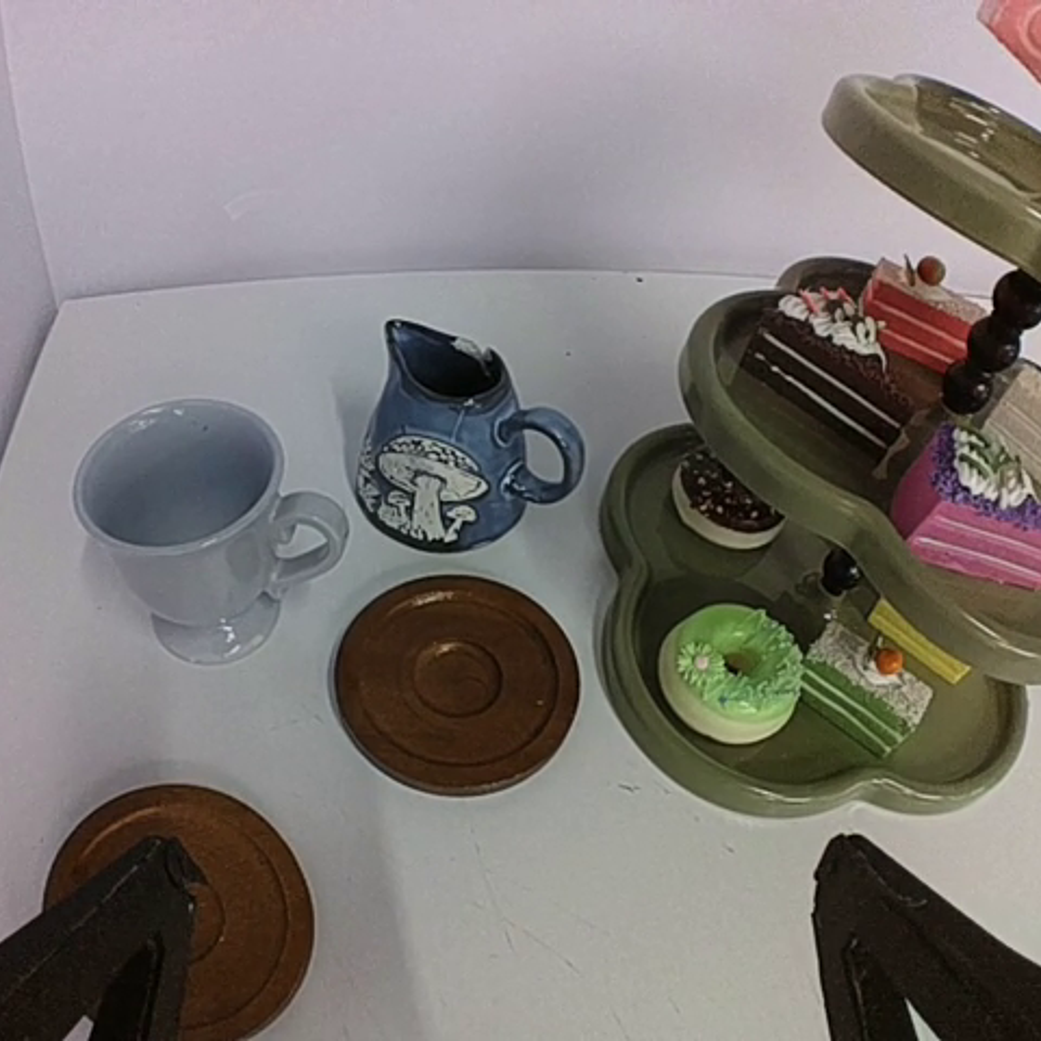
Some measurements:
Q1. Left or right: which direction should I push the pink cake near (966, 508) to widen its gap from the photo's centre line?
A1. Right.

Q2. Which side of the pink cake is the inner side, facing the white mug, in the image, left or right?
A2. Left.

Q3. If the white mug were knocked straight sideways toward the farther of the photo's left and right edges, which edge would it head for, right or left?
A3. Right.

